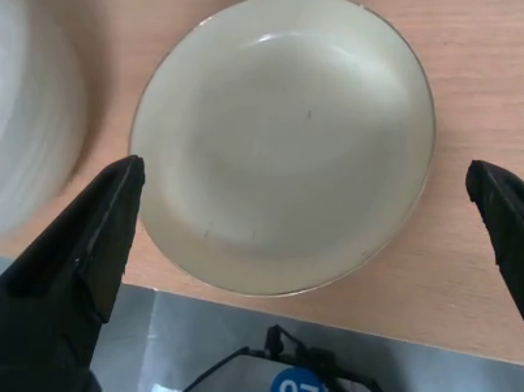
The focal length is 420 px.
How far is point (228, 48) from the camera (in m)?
0.247
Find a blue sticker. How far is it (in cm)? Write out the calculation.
Location: (297, 390)
Edge pixels: (271, 388), (323, 388)
Span in pixels = 323 - 271 = 52 px
True span ≈ 9.0 cm
Distance = focal length × true span / span in pixels = 420 × 9.0 / 52 = 72.7 cm
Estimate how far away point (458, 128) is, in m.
0.220
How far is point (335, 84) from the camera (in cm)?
23.2
